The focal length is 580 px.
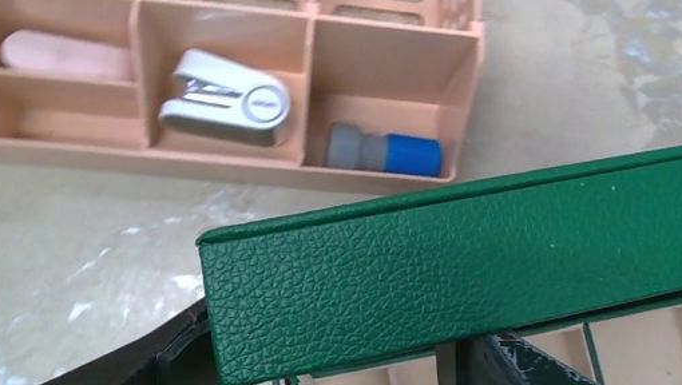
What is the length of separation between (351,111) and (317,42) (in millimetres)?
67

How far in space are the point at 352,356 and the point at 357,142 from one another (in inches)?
8.76

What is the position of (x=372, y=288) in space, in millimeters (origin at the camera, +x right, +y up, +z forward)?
(6, -18, 107)

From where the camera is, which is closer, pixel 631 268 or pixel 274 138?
pixel 631 268

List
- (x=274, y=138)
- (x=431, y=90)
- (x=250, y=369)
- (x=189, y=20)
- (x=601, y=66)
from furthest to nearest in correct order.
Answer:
(x=601, y=66) > (x=431, y=90) > (x=274, y=138) > (x=189, y=20) > (x=250, y=369)

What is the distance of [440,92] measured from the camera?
1.114 ft

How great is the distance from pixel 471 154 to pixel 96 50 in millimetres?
219

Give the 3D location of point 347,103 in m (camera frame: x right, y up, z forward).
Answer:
(0.004, 0.054, 0.351)

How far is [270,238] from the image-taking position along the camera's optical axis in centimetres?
10.9

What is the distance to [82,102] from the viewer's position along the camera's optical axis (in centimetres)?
31.6

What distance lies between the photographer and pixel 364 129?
34.8cm

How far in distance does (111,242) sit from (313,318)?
0.837 ft

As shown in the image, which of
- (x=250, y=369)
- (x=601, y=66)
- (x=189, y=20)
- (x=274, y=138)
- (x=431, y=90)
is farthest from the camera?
(x=601, y=66)

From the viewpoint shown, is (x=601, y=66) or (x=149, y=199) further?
(x=601, y=66)

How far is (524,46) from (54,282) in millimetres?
320

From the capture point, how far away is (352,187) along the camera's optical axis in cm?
32.8

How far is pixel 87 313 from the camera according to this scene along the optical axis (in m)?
0.320

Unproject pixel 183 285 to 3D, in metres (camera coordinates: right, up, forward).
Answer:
(-0.088, -0.052, 0.326)

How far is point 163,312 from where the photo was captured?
12.69 inches

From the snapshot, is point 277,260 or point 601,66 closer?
point 277,260

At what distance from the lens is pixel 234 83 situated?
30.1cm

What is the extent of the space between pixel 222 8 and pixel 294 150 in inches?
3.25

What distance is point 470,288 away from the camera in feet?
0.354
